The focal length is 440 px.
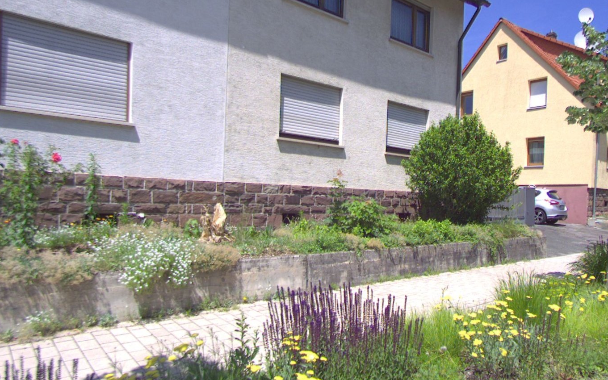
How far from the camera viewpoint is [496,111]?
23.0 metres

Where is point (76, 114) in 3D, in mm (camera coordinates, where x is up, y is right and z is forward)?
(1103, -3481, 7093)

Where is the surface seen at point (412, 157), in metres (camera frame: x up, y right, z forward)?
(0.80, 2.74, 11.06)

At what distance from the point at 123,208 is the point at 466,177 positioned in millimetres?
6962

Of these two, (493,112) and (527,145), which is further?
(493,112)

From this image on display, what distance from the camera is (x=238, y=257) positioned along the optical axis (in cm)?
558

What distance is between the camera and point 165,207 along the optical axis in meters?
7.87

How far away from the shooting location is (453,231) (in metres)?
8.63

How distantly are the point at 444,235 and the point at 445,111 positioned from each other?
5512 mm

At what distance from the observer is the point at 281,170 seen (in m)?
9.41

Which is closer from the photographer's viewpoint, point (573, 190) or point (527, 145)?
point (573, 190)

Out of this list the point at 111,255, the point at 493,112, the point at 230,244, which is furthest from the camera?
the point at 493,112

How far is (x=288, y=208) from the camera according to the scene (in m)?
9.43

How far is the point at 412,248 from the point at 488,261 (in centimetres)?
252

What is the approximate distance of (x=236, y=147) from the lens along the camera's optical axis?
28.7 ft

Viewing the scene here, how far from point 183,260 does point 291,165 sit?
15.8ft

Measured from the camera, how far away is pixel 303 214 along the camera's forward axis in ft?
31.7

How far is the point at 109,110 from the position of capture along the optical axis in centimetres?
748

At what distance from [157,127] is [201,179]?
117 centimetres

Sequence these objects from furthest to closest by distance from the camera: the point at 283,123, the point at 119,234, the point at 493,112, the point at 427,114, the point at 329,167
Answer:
the point at 493,112 → the point at 427,114 → the point at 329,167 → the point at 283,123 → the point at 119,234

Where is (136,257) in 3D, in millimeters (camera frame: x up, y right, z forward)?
(-710, -1817, 4938)

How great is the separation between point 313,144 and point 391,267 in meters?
3.63

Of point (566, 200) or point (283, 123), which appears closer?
point (283, 123)
